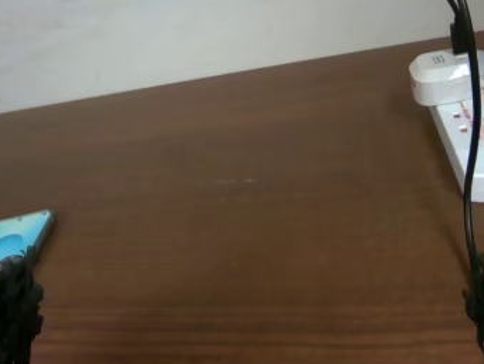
> Is the phone seen at (17, 232) left or right of the robot hand?
left
> Along the approach axis only, how far from the fingertips to the phone seen at (17, 232)? No need to be exact.
263mm
